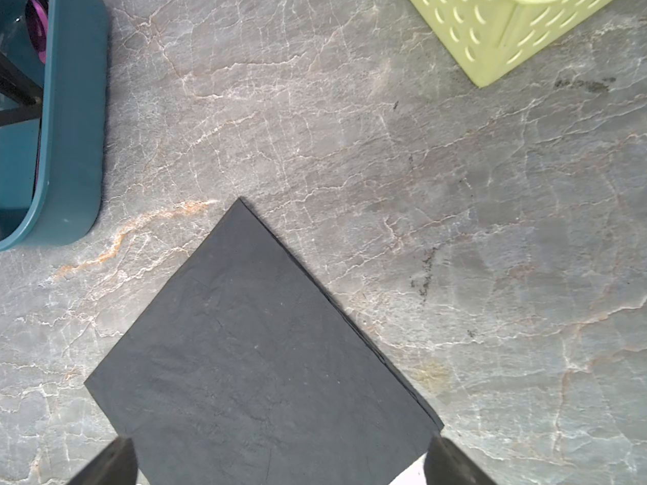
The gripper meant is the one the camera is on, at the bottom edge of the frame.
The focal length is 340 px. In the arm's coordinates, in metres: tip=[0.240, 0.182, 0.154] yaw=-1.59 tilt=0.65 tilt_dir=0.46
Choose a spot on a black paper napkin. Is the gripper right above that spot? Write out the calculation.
Black paper napkin: at (262, 390)
Going straight down, the gripper lands at: (346, 364)
Gap right in the picture ≈ -0.059 m
Gap up in the picture ≈ -0.019 m
Picture right, in the arm's axes = (cos(yaw), sin(yaw)) = (cos(-1.59), sin(-1.59)) = (-0.019, -1.000)
Picture up, in the arm's axes = (-sin(yaw), cos(yaw)) = (1.000, -0.019)
Move = gap right · picture right + gap up · picture up = -0.059 · (-0.019, -1.000) + (-0.019) · (1.000, -0.019) = (-0.018, 0.059) m
Target = tip + move = (0.240, 0.182) + (-0.018, 0.059) = (0.222, 0.241) m
Distance to move = √((-0.018)² + 0.059²) = 0.062 m
Lined up (within 0.02 m)? 0.062 ≥ 0.02, so no
